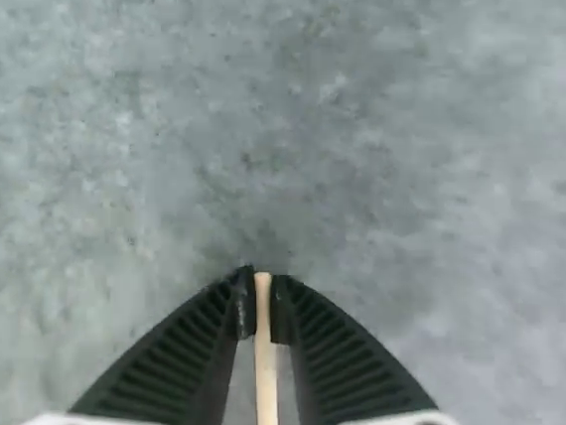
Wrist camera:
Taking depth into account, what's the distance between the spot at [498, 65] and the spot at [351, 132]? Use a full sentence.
The spot at [351, 132] lies at a distance from the spot at [498, 65] of about 0.045 metres.

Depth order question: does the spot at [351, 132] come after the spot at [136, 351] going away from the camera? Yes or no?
yes

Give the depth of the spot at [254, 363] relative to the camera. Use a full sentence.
The spot at [254, 363] sits 0.127 metres from the camera.

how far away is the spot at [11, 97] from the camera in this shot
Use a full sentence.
The camera depth at the spot at [11, 97] is 0.118 metres.

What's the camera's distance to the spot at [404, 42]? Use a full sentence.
The camera is separated from the spot at [404, 42] by 0.122 metres.

